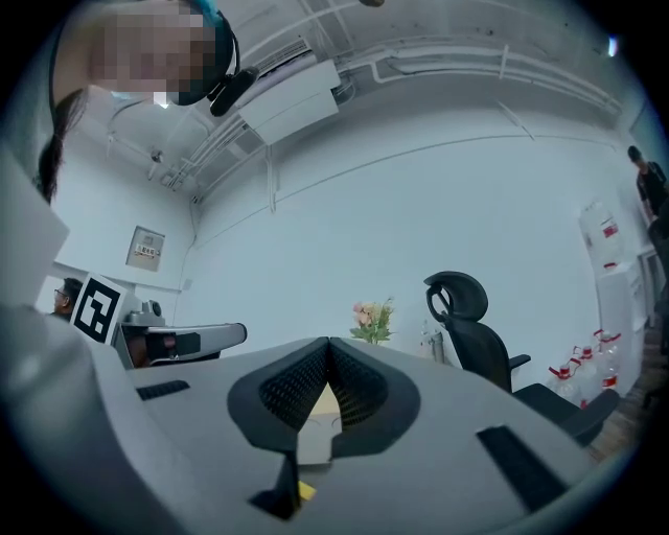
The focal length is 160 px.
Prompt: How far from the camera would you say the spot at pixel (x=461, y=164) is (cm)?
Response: It's 84 cm away.

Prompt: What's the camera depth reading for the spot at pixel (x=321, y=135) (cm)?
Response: Roughly 148 cm from the viewpoint.

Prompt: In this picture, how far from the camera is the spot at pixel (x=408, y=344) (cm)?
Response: 75 cm or so.

